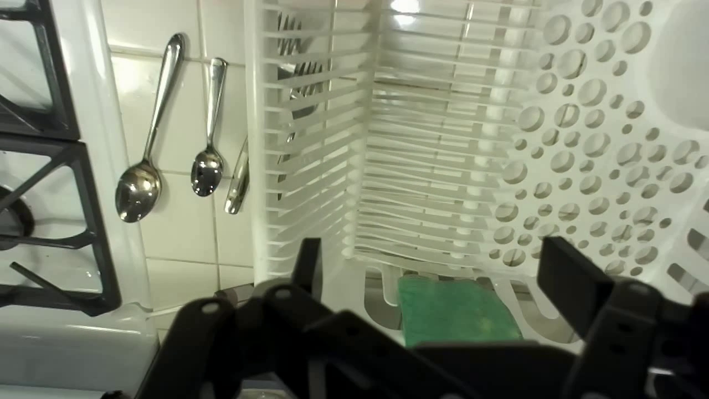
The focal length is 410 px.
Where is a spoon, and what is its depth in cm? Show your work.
Pixel: (207, 167)
Edge pixels: (202, 196), (226, 63)
Span in the image = √((226 − 202)² + (196 − 63)²) = 135 px
Physical span ≈ 12.9 cm
Depth = focal length × physical span / span in the image = 410 × 12.9 / 135 = 39.2 cm
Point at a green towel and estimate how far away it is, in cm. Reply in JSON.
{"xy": [454, 311], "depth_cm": 37.7}
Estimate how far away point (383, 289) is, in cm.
43.0
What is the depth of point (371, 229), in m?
0.44
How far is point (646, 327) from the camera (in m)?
0.09
